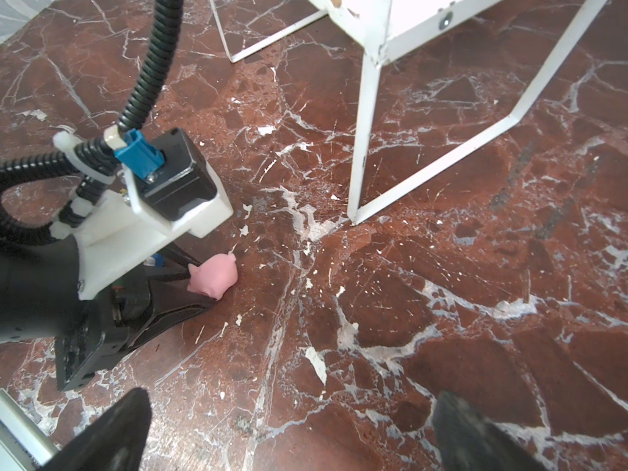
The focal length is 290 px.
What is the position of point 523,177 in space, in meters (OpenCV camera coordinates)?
(0.196, -0.051, 0.291)

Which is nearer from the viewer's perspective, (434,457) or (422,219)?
(434,457)

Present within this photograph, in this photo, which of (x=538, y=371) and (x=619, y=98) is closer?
(x=538, y=371)

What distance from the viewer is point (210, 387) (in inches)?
8.78

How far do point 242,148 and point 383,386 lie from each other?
26.3 centimetres

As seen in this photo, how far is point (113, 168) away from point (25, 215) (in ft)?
0.991

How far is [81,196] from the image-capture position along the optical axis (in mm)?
121

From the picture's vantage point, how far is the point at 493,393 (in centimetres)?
21.8

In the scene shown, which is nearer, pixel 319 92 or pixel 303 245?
pixel 303 245

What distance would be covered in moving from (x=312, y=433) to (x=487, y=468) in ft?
0.544

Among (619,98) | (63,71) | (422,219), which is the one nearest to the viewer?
(422,219)

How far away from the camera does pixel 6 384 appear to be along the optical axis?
0.748 ft

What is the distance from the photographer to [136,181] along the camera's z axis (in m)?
0.129

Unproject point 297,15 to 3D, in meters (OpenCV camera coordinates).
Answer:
(-0.026, -0.304, 0.424)

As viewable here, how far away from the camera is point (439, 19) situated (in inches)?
5.51

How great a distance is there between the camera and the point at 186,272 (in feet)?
0.807

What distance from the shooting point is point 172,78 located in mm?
384

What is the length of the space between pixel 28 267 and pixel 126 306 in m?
0.049

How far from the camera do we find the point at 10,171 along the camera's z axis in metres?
0.109

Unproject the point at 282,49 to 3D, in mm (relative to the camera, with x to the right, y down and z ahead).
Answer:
(-46, -240, 394)

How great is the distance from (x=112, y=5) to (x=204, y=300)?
1.869ft

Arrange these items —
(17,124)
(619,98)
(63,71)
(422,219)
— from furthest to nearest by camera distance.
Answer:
(63,71) > (17,124) > (619,98) > (422,219)

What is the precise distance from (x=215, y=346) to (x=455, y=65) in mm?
394
